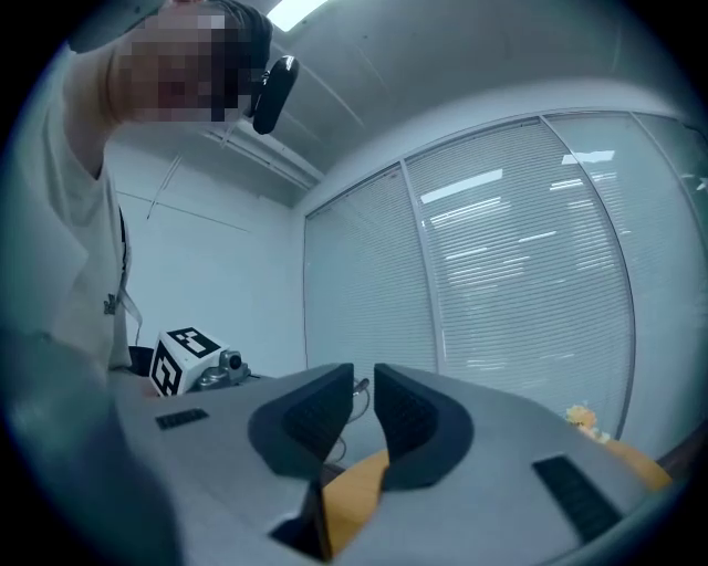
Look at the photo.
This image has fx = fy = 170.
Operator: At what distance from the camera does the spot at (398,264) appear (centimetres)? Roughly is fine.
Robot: 98 centimetres.
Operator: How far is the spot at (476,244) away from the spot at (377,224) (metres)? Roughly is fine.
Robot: 0.63 metres.
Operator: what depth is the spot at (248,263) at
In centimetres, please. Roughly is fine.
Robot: 132 centimetres.
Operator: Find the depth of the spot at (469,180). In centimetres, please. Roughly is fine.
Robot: 78 centimetres.
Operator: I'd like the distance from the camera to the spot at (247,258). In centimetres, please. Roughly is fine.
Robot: 132 centimetres.
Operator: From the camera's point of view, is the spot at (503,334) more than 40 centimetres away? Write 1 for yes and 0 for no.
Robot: 1
